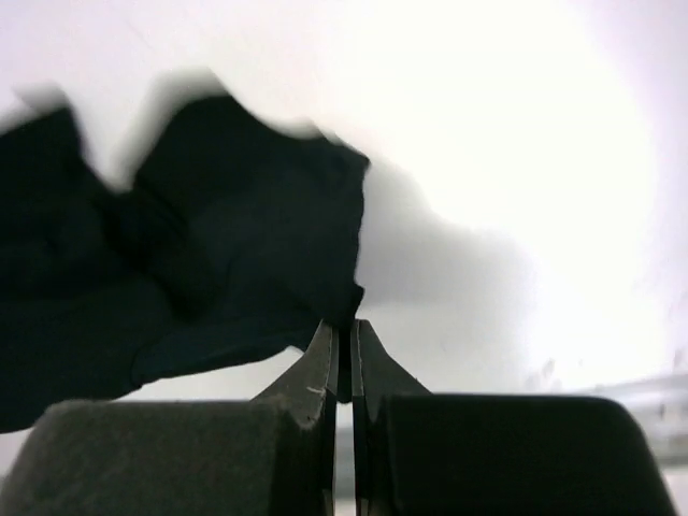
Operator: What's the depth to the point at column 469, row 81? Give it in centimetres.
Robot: 36.6 centimetres
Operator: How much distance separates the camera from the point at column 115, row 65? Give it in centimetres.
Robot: 46.5 centimetres
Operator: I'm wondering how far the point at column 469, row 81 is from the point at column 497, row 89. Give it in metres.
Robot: 0.025 metres
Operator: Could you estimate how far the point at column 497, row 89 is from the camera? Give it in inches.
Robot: 14.2 inches
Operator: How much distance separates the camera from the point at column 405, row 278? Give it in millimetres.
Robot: 407 millimetres
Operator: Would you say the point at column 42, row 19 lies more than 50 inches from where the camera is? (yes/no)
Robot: no
